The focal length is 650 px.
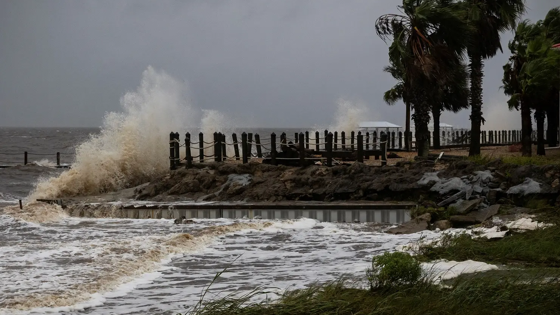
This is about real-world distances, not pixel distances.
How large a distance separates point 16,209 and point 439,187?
39.5 ft

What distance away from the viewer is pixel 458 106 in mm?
44069

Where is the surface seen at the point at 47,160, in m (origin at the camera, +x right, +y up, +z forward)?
(-17.67, -0.24, 48.54)

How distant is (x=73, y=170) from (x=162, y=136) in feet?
16.4

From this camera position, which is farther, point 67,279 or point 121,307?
point 67,279

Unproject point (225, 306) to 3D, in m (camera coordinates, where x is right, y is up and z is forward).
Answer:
(-0.53, -1.43, 6.24)

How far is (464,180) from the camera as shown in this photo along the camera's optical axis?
1633 centimetres

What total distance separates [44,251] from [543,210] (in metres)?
10.3

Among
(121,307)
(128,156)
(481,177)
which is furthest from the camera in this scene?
(128,156)

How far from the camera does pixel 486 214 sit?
1412 cm

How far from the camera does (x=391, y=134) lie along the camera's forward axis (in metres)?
41.1

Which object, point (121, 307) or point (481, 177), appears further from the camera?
point (481, 177)

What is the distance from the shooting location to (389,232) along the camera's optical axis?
45.0 ft

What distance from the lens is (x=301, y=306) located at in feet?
19.9

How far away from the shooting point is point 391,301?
6338 mm

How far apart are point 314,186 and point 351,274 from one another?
9.61m

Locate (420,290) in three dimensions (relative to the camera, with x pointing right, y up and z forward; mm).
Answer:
(1438, -1358, 6719)

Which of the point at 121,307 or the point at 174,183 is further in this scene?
the point at 174,183

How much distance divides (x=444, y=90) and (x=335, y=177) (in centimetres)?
2202

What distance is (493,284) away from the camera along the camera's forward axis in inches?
260

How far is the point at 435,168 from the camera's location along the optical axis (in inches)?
726

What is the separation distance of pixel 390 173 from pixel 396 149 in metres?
17.1

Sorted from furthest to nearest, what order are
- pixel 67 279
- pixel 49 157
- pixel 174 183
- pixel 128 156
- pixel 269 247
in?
1. pixel 49 157
2. pixel 128 156
3. pixel 174 183
4. pixel 269 247
5. pixel 67 279
